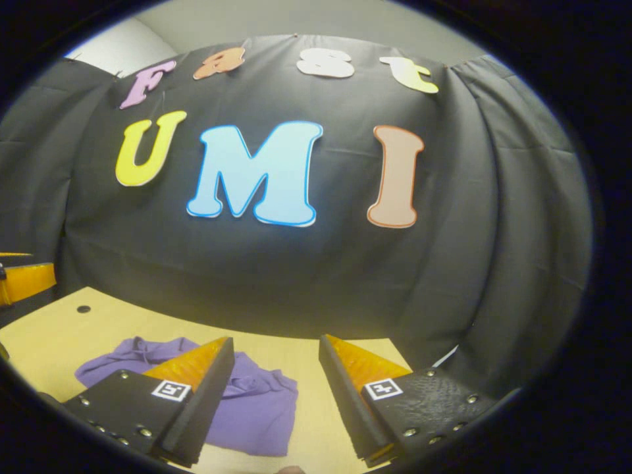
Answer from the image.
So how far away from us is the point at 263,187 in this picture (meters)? The camera is 0.490 meters from the point at 263,187.
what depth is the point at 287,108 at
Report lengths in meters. The point at 287,108 sits about 0.471 meters away.
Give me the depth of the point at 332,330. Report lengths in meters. That's 0.548 meters.
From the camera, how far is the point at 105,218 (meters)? Roughly 0.454 meters from the viewpoint.
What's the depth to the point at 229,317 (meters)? 0.515 meters.
